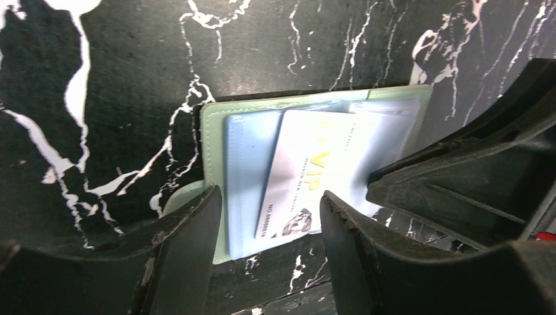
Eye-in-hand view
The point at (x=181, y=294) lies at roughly 8.5 cm from the camera.
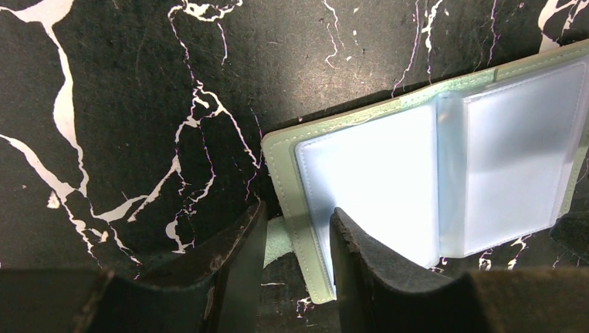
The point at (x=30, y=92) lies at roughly 10.9 cm from the camera.
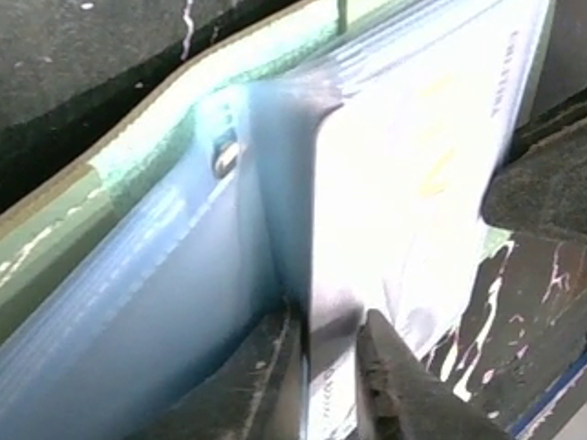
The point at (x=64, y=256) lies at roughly 9.8 cm from the camera.
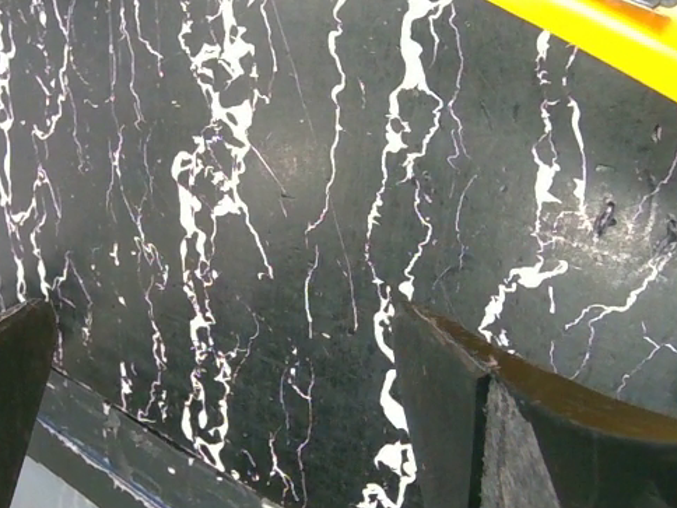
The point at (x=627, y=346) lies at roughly 25.2 cm from the camera.
